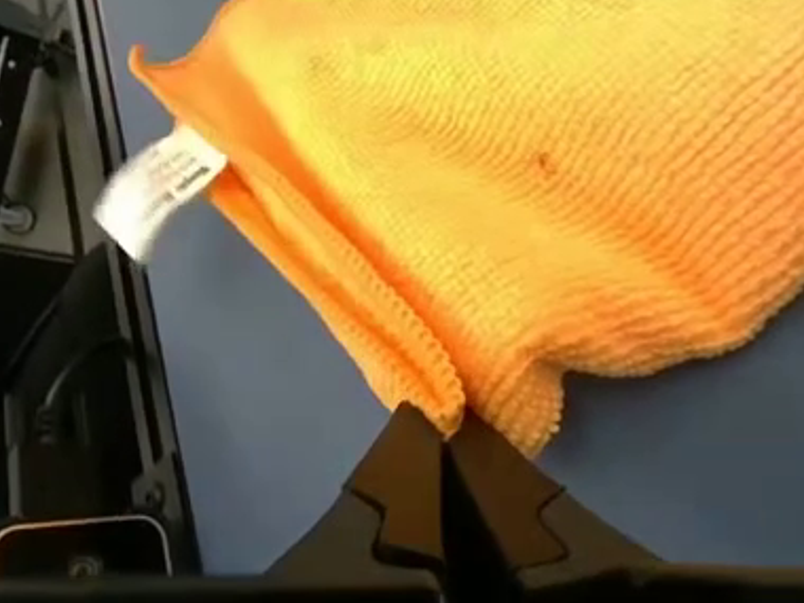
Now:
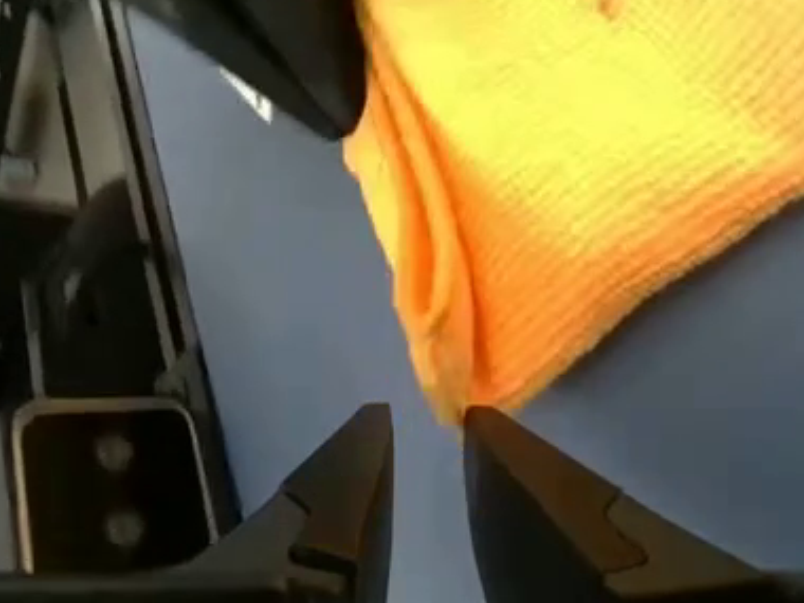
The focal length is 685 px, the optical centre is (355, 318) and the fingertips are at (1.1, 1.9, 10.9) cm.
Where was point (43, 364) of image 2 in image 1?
[21, 485]
